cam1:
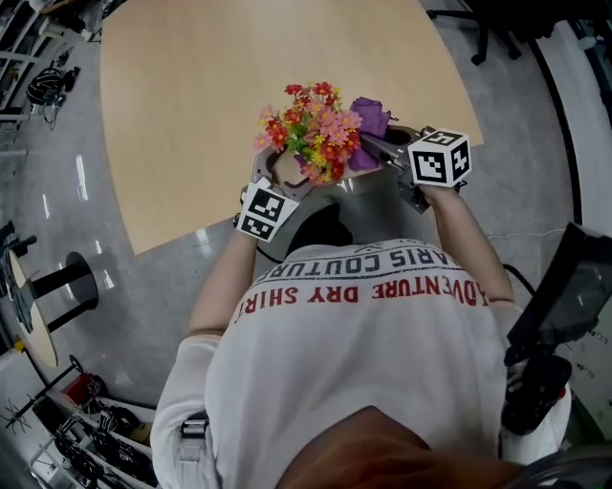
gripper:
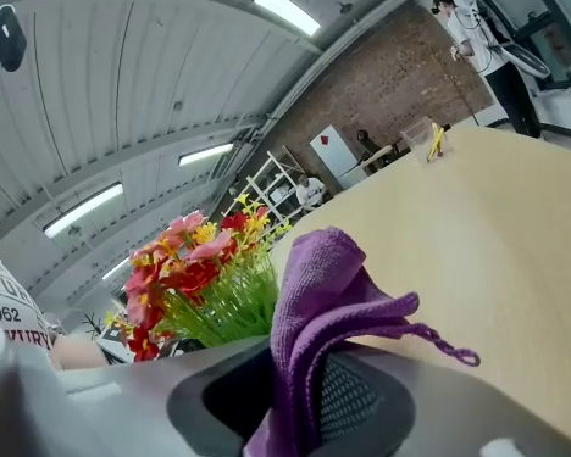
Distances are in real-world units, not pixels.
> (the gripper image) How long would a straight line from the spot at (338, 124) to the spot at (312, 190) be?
5.1 ft.
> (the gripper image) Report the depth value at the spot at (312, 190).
11.3 ft.
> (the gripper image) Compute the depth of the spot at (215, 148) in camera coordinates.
11.0 ft.
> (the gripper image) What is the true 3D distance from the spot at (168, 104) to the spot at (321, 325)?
10.3 ft.
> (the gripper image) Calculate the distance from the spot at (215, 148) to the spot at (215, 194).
8.8 ft.
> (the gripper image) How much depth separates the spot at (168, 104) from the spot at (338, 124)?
4.7 ft.
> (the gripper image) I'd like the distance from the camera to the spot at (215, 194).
19.1 ft.
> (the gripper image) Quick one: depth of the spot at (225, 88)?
8.5 ft.
